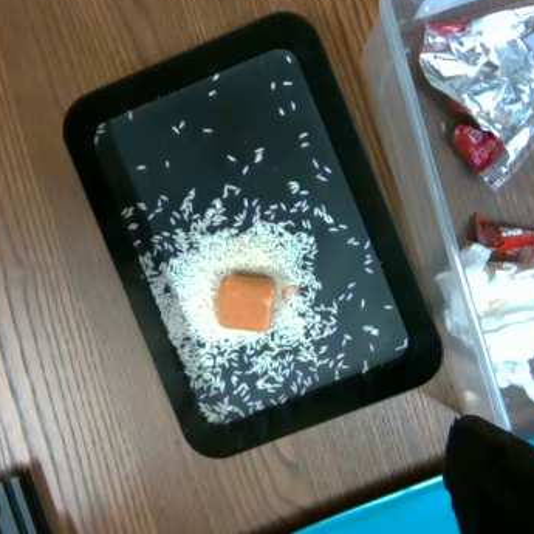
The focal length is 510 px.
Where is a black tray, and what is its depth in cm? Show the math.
Position in the image: (280, 31)
Opposite edges: (178, 56), (324, 419)
Span in the image = sqrt((324 - 178)^2 + (419 - 56)^2) = 391 px
Physical span ≈ 29.0 cm
Depth = focal length * physical span / span in the image = 510 * 29.0 / 391 = 37.8 cm
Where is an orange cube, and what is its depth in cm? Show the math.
Position in the image: (246, 293)
Opposite edges: (219, 298), (273, 305)
Span in the image = sqrt((273 - 219)^2 + (305 - 298)^2) = 54 px
Physical span ≈ 3.8 cm
Depth = focal length * physical span / span in the image = 510 * 3.8 / 54 = 35.9 cm
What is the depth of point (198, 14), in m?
0.378
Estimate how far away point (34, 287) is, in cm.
39.5
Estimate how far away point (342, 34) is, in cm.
37.1
